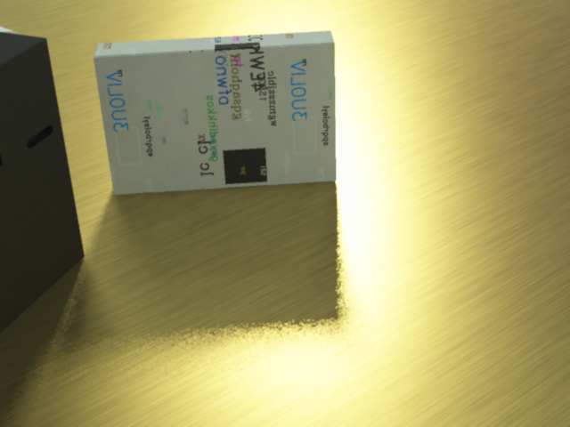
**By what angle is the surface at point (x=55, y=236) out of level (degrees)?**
Approximately 90°

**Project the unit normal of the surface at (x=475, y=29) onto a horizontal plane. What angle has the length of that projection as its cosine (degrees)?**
Approximately 90°

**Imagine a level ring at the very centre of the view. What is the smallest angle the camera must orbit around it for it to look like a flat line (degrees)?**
Approximately 31°

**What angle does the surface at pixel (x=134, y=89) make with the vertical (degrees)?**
Approximately 0°

